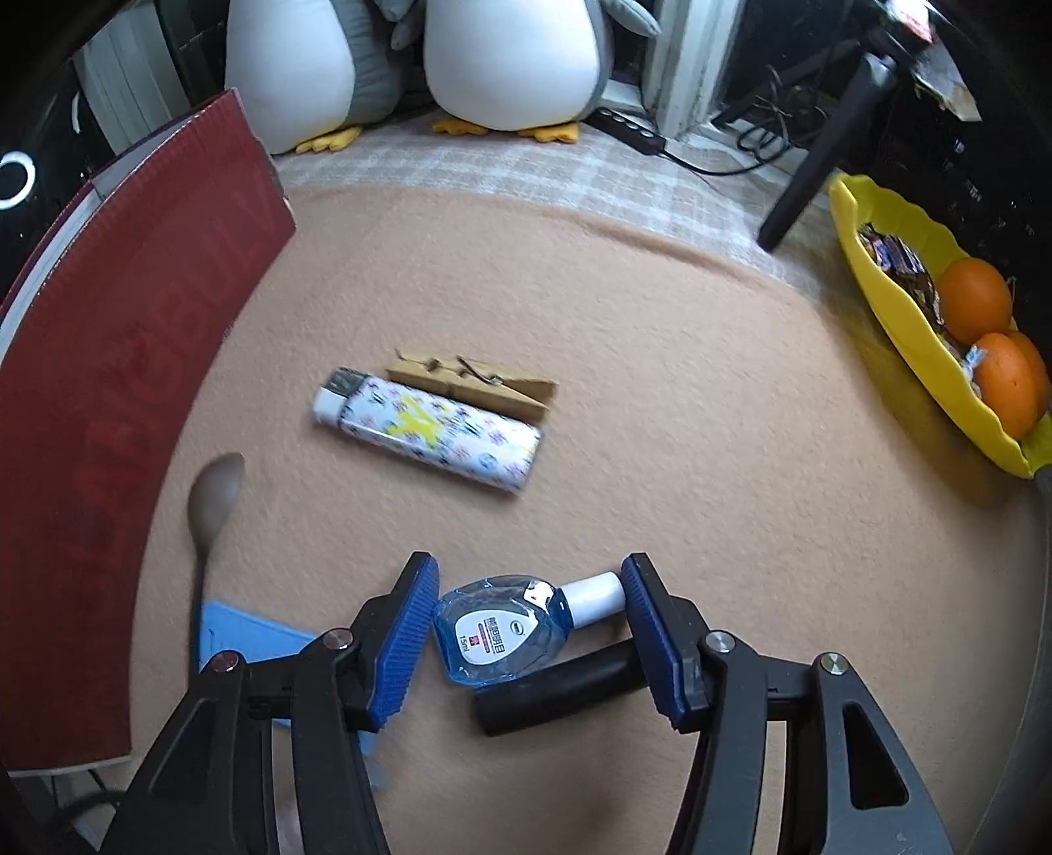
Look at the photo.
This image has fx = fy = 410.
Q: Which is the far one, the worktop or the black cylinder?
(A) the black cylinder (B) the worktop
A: (B)
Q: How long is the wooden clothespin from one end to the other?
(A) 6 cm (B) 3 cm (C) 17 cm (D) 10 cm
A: (A)
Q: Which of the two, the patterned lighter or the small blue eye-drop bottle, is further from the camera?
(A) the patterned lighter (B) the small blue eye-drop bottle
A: (A)
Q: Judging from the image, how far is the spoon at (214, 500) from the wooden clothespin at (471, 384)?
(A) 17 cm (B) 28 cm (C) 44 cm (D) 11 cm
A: (D)
